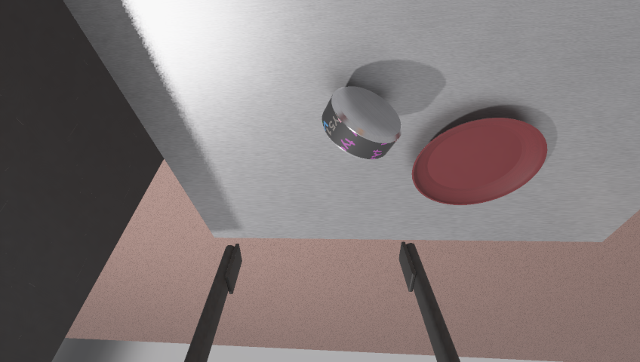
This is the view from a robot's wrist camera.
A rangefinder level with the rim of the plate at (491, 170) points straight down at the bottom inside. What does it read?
14 mm
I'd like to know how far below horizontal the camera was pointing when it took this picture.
41°
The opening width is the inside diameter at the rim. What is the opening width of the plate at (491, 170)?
161 mm
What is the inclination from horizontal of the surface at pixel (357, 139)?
14°
